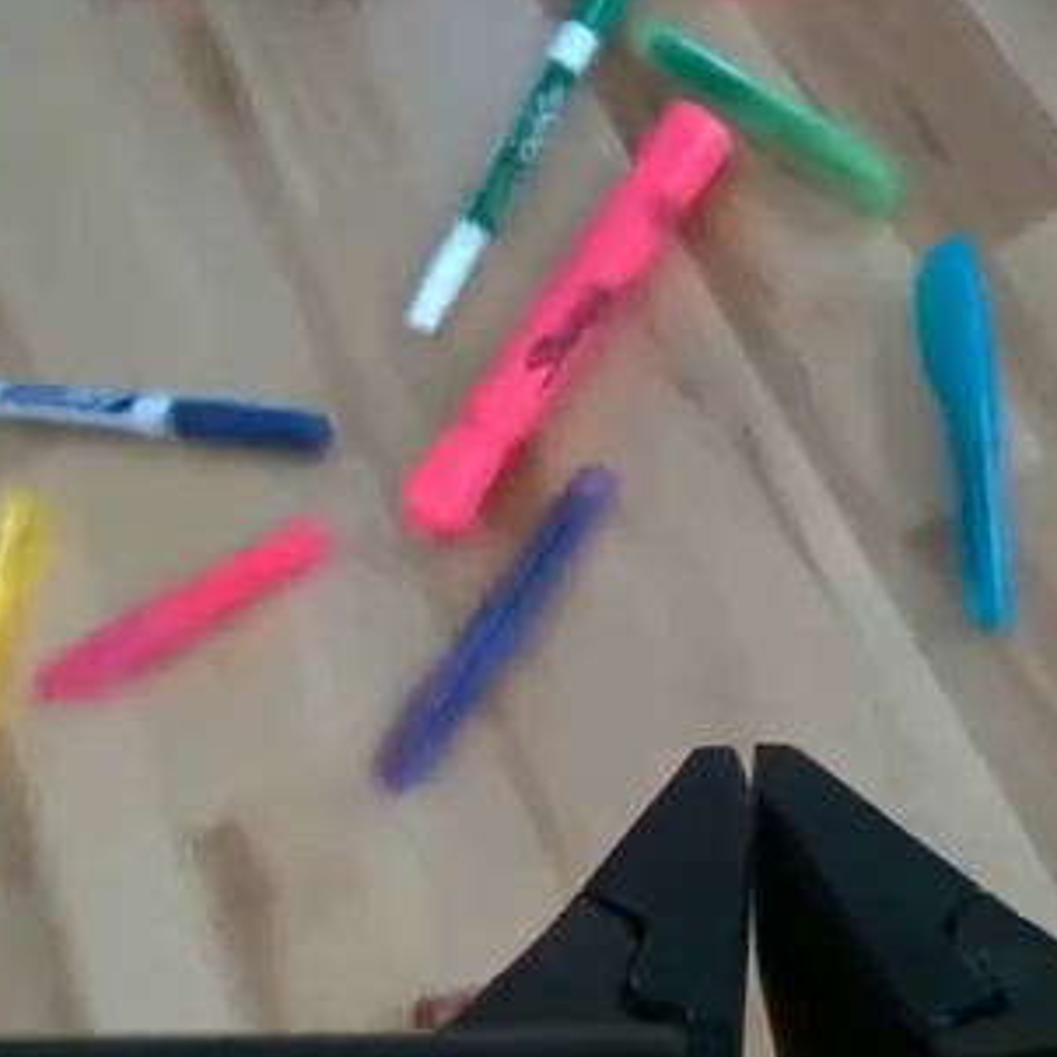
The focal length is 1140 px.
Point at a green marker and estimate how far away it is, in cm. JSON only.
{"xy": [575, 47], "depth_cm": 29.2}
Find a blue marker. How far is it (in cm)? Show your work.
Location: (950, 292)
Opposite edges: (941, 246), (1008, 628)
Span in pixels = √((1008 - 941)² + (628 - 246)²) = 388 px
True span ≈ 8.8 cm
Distance = focal length × true span / span in pixels = 1140 × 8.8 / 388 = 25.9 cm
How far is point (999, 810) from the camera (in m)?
0.231
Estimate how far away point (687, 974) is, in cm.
6.3
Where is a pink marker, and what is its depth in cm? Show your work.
Location: (684, 152)
Opposite edges: (419, 529), (710, 113)
Span in pixels = √((710 - 419)² + (529 - 113)²) = 508 px
True span ≈ 12.1 cm
Distance = focal length × true span / span in pixels = 1140 × 12.1 / 508 = 27.2 cm
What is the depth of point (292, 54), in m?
0.333
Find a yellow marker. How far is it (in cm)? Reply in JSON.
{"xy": [8, 565], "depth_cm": 31.0}
